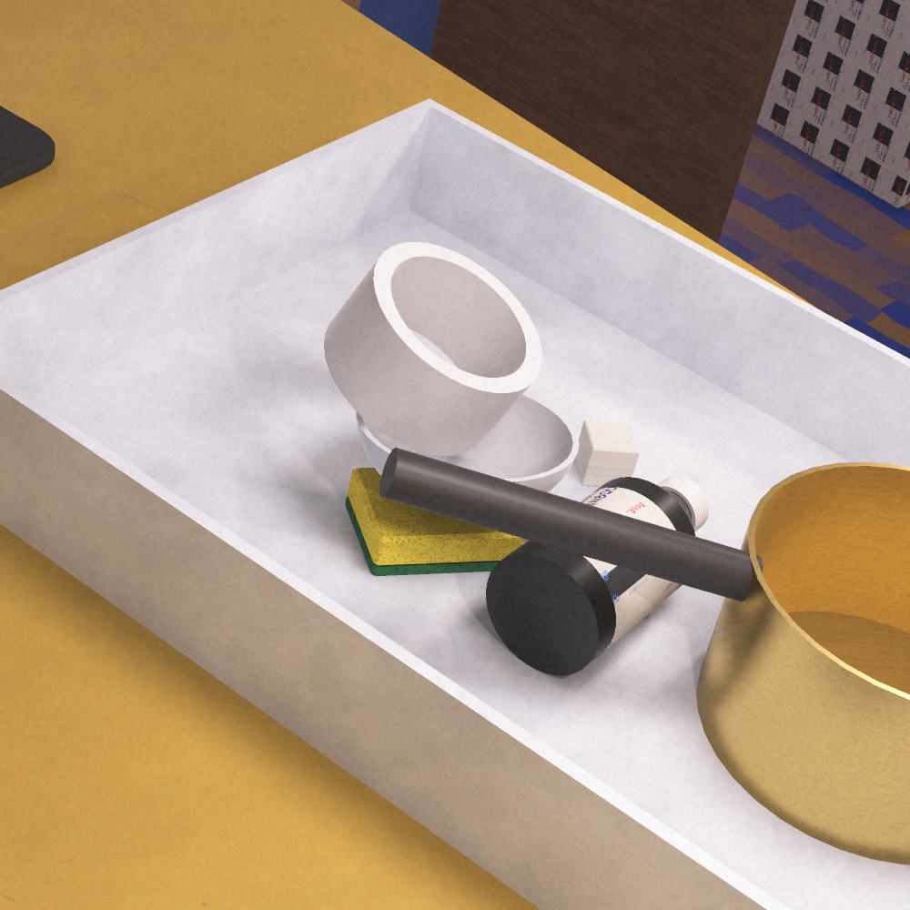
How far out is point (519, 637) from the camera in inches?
38.41

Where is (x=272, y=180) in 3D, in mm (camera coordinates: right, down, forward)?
(-100, -150, 1143)

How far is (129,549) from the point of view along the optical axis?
93.7cm

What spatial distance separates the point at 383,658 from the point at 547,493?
103 mm

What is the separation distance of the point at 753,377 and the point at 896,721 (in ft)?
1.133

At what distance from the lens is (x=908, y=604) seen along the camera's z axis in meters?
1.041

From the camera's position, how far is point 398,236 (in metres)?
1.261

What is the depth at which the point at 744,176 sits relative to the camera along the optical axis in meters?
3.470

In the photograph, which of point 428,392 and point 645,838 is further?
point 428,392

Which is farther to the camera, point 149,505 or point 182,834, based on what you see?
point 149,505

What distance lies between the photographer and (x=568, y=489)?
1.094 meters

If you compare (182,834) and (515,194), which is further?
(515,194)

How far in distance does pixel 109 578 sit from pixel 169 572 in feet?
0.138

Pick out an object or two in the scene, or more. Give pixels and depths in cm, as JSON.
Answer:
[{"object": "bottle", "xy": [583, 592], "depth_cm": 94.0}]

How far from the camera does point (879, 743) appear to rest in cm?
88.5

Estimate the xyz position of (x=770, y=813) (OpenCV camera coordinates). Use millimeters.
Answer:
(140, 160, 934)

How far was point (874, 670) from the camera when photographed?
1.021m

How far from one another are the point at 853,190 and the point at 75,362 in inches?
102.75
